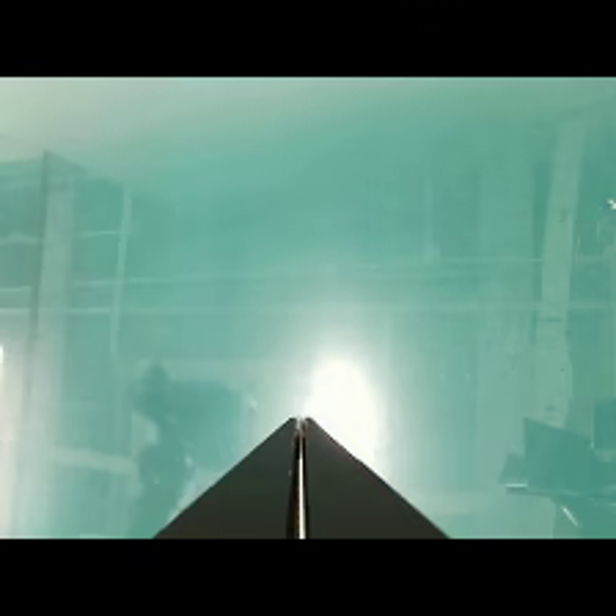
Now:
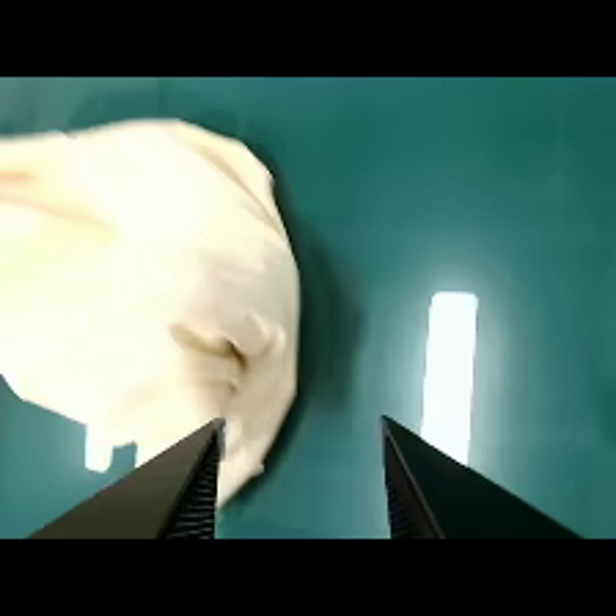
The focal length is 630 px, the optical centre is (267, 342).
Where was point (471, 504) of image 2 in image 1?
on the gripper
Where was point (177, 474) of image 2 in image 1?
on the gripper
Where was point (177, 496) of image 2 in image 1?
on the gripper
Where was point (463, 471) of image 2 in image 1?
on the gripper
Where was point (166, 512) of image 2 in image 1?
on the gripper
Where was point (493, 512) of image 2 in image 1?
on the gripper
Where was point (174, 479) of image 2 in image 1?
on the gripper
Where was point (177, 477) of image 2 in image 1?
on the gripper
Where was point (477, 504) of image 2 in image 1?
on the gripper
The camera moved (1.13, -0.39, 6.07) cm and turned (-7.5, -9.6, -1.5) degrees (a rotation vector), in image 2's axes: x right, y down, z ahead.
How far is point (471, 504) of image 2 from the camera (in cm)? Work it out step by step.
In image 1: it moves with the camera, so can't triangulate
Depth ≈ 11.3 cm
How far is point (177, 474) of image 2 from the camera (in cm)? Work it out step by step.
In image 1: it moves with the camera, so can't triangulate
Depth ≈ 13.1 cm
